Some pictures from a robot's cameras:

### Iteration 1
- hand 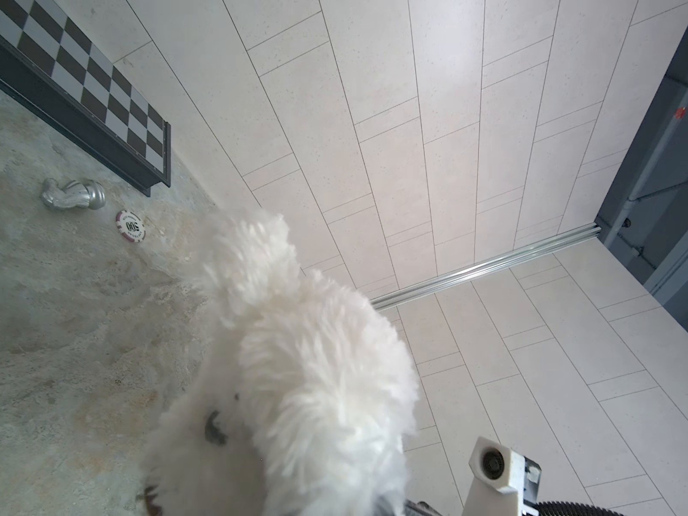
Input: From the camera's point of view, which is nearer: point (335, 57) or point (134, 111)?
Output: Point (134, 111).
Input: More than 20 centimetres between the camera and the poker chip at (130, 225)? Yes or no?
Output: Yes.
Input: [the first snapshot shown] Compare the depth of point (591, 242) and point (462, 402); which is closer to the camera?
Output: Point (462, 402).
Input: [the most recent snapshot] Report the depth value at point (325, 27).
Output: About 47.9 centimetres.

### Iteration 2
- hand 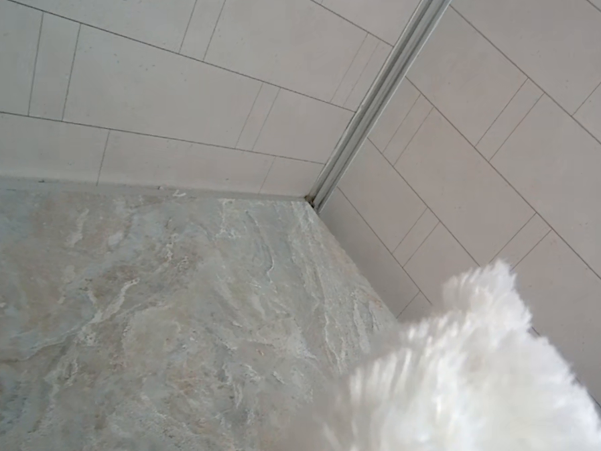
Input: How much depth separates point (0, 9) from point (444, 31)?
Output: About 30.6 centimetres.
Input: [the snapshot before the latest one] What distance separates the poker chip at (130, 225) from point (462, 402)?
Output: About 81.0 centimetres.
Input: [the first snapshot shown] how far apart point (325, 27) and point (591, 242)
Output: About 94.4 centimetres.
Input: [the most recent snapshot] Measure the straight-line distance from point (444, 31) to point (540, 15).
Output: About 16.9 centimetres.
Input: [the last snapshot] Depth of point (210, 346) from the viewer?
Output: About 58.4 centimetres.
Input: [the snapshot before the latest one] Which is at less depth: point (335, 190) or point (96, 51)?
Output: Point (96, 51).
